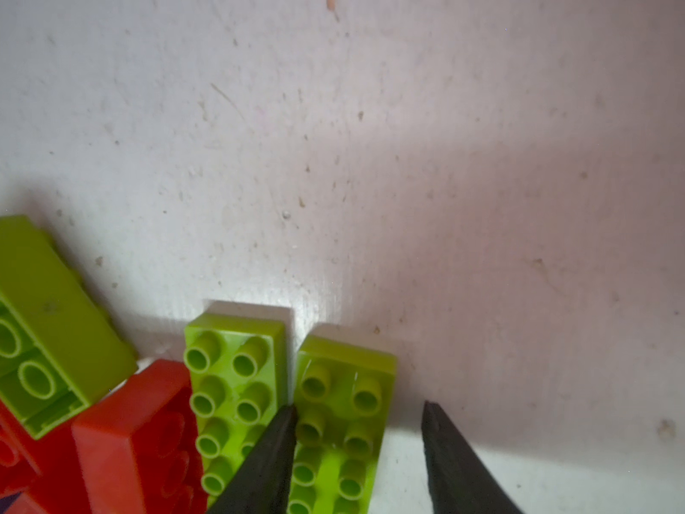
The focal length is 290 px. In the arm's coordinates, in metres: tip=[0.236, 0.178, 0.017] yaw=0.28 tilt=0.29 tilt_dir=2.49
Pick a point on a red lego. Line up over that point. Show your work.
Red lego: at (140, 435)
Where the gripper would land: (353, 419)
Error right in the image ≈ -0.061 m
Error up in the image ≈ 0.003 m
Image right, in the arm's axes = (cos(yaw), sin(yaw)) = (cos(0.28), sin(0.28)) = (0.961, 0.276)
Image up, in the arm's axes = (-sin(yaw), cos(yaw)) = (-0.276, 0.961)
Move = error right × image right + error up × image up = -0.061 × (0.961, 0.276) + 0.003 × (-0.276, 0.961) = (-0.059, -0.014) m
New position = tip + move = (0.236, 0.178) + (-0.059, -0.014) = (0.177, 0.164) m
Length of the move = √((-0.059)² + (-0.014)²) = 0.061 m
Lined up to begin with (within 0.02 m)? 0.061 ≥ 0.02, so no
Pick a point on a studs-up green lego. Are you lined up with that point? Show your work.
Studs-up green lego: at (339, 390)
Where the gripper would land: (353, 419)
Error right in the image ≈ -0.004 m
Error up in the image ≈ 0.012 m
Image right, in the arm's axes = (cos(yaw), sin(yaw)) = (cos(0.28), sin(0.28)) = (0.961, 0.276)
Image up, in the arm's axes = (-sin(yaw), cos(yaw)) = (-0.276, 0.961)
Move = error right × image right + error up × image up = -0.004 × (0.961, 0.276) + 0.012 × (-0.276, 0.961) = (-0.007, 0.010) m
New position = tip + move = (0.236, 0.178) + (-0.007, 0.010) = (0.229, 0.188) m
Length of the move = √((-0.007)² + 0.010²) = 0.012 m
Lined up (within 0.02 m)? 0.012 < 0.02, so yes
